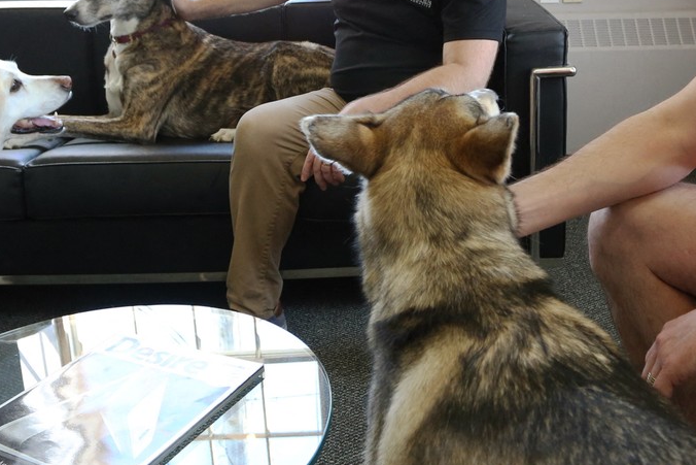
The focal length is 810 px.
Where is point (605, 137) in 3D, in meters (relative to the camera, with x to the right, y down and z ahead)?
(0.50, -0.18, 1.52)

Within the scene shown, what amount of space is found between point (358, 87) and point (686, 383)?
4.88 ft

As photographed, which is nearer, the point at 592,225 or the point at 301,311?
the point at 592,225

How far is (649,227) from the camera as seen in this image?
4.75 ft

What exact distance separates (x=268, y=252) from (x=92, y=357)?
91 centimetres

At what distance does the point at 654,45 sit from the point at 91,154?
8.04 feet

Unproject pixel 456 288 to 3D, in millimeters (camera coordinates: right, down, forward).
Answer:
(136, 65, 1003)

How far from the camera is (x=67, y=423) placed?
1.33 m

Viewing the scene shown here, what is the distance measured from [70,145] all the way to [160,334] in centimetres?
128

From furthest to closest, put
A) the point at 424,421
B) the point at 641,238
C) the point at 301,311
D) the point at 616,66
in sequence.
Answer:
the point at 616,66 → the point at 301,311 → the point at 641,238 → the point at 424,421

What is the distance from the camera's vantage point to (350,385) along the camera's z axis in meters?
2.19

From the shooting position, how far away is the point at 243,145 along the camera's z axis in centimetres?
236

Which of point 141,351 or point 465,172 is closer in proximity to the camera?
point 465,172

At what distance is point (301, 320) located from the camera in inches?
102

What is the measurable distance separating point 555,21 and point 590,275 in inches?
34.6

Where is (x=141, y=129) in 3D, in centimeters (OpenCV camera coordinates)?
(-68, -35, 277)

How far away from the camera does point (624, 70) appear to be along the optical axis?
3.54 m

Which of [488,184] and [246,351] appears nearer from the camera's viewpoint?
[488,184]

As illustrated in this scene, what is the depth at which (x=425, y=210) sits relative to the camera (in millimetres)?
1063

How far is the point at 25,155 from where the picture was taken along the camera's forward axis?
258 cm

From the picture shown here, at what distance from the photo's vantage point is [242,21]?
3.07 m

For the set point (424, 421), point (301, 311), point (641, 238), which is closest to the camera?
point (424, 421)

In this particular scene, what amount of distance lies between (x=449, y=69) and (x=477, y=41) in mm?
125
